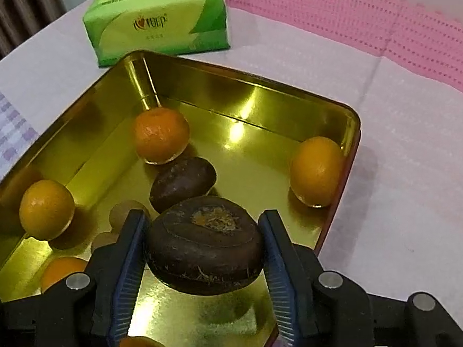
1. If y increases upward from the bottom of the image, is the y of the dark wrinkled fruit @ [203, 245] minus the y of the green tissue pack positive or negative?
Negative
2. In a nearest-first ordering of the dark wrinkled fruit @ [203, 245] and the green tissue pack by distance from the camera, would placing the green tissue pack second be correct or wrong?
Correct
